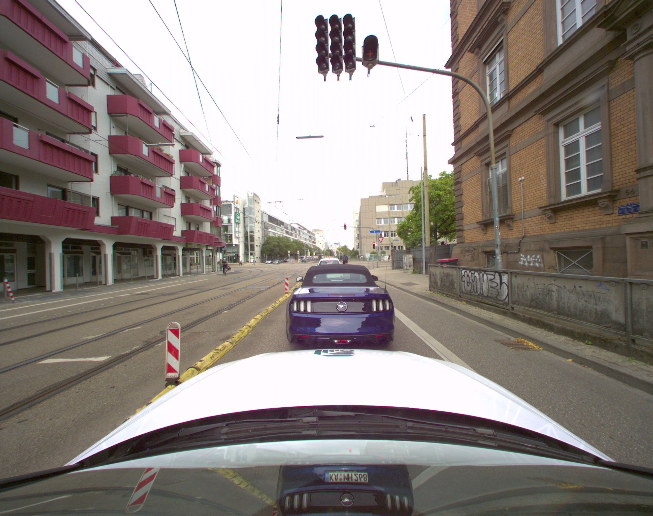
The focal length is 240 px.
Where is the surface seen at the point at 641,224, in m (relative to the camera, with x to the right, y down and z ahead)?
(6.18, -0.62, 4.87)

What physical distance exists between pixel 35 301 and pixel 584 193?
20.8m

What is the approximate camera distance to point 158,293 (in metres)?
12.1

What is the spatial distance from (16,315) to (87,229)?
7.93m

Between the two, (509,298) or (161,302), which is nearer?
(509,298)

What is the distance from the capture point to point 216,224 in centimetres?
3218

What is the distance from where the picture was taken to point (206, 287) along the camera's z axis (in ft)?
47.1

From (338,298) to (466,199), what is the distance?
10.7 metres

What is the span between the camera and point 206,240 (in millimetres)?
27742

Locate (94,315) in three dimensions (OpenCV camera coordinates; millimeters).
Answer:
(-7031, 1740, 7257)

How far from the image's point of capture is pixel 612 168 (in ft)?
19.0

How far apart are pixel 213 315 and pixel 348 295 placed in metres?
4.75

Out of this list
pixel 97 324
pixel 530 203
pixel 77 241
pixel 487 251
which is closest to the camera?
pixel 97 324

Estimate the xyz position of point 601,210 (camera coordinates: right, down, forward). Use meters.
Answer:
(6.66, -1.13, 6.01)

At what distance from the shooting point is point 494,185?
5913 mm

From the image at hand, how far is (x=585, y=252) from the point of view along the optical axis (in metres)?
6.33

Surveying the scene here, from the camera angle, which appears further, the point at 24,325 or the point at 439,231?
the point at 439,231

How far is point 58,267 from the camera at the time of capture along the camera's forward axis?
44.1 ft

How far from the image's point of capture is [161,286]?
16.1 m

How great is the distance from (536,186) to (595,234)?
2.49 metres

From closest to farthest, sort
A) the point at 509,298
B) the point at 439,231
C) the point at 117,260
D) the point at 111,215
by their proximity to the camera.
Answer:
the point at 509,298 < the point at 111,215 < the point at 117,260 < the point at 439,231

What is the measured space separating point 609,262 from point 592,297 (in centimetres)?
321

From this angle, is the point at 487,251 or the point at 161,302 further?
the point at 487,251
